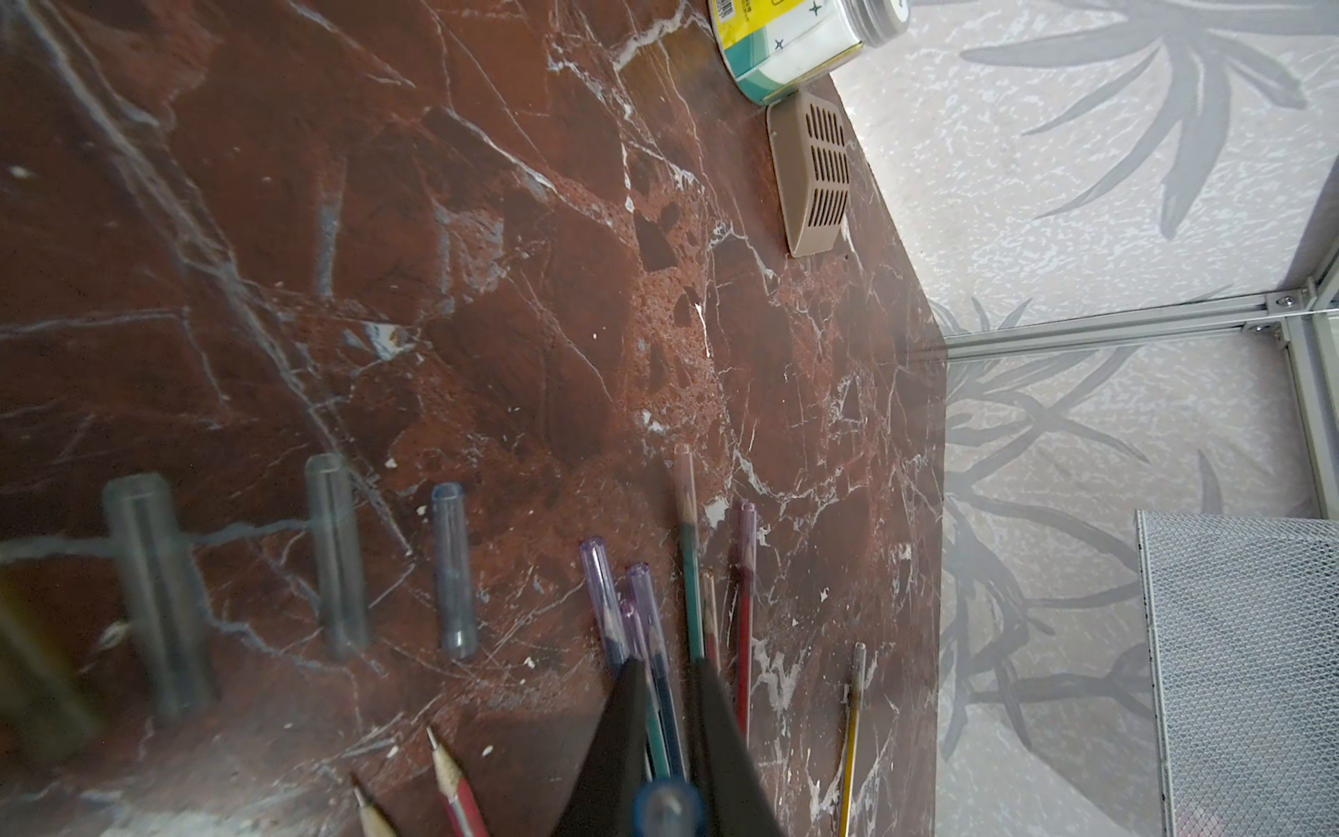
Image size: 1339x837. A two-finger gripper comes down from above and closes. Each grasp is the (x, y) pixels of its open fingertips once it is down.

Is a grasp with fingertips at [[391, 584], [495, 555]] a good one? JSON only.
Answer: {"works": true}

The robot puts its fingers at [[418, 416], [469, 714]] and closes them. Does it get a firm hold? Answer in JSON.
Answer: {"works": true}

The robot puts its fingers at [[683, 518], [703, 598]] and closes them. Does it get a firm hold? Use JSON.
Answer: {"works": false, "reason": "too_narrow"}

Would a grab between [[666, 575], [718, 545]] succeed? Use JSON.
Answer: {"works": true}

